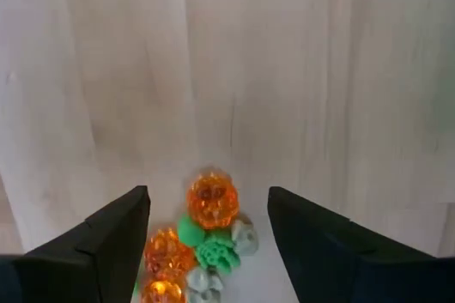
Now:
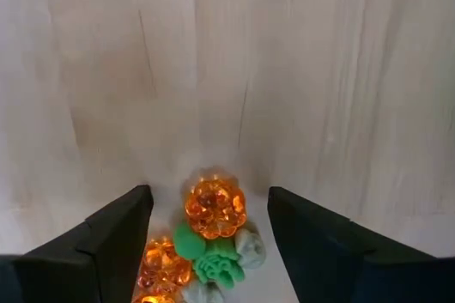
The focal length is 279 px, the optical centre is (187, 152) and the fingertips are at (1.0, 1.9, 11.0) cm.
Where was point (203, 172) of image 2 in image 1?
[202, 170]
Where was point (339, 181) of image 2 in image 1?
[321, 176]
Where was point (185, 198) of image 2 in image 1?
[185, 193]
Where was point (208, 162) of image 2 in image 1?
[204, 161]
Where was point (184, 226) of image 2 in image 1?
[185, 217]
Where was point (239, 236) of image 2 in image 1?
[234, 226]
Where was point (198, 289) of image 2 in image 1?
[200, 275]
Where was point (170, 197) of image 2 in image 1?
[173, 192]
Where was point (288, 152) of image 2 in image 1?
[274, 152]
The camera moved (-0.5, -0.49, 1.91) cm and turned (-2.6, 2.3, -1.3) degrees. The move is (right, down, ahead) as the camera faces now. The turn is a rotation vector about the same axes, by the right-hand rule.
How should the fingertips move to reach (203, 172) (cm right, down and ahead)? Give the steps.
Same point in image 1: (202, 170)
Lens distortion: small
With the camera's turn undone = (202, 170) rotated by (2.6, -2.3, 1.3) degrees = (190, 158)
Disparity in y = 158 - 172 = -14 px
Pixels from centre = 158 - 152 = 6 px
Depth = (focal length × move down - pixels from centre × move ahead) / disparity = (279 × (-0.49) - 6 × 1.91) / (-14) = (-136.71 - 11.46) / (-14) = -148.17 / (-14) = 10.6 cm
Right of the camera = (x - centre x) × depth / focal length = (203 - 187) × 10.6 / 279 = 0.6 cm
Down from the camera = (y - centre y) × depth / focal length = (172 - 152) × 10.6 / 279 = 0.8 cm
From the fingertips = (right, down, depth) - fingertips = (0.6, 0.8, 10.6) - (1.0, 1.9, 11.0) = (-0.4, -1.1, -0.4) cm
Between the fingers? maybe
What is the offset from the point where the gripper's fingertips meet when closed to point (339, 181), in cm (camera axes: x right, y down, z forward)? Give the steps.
Same point in image 1: (321, 176)
Lens distortion: small
With the camera's turn undone = (321, 176) rotated by (2.6, -2.3, 1.3) degrees = (307, 166)
Disparity in x = 307 - 339 = -32 px
Pixels from centre = 307 - 187 = 120 px
Depth = (focal length × move right - pixels from centre × move ahead) / disparity = (279 × (-0.5) - 120 × 1.91) / (-32) = (-139.5 - 229.2) / (-32) = -368.7 / (-32) = 11.5 cm
Right of the camera = (x - centre x) × depth / focal length = (339 - 187) × 11.5 / 279 = 6.3 cm
Down from the camera = (y - centre y) × depth / focal length = (181 - 152) × 11.5 / 279 = 1.2 cm
From the fingertips = (right, down, depth) - fingertips = (6.3, 1.2, 11.5) - (1.0, 1.9, 11.0) = (5.3, -0.7, 0.5) cm
Between the fingers? no
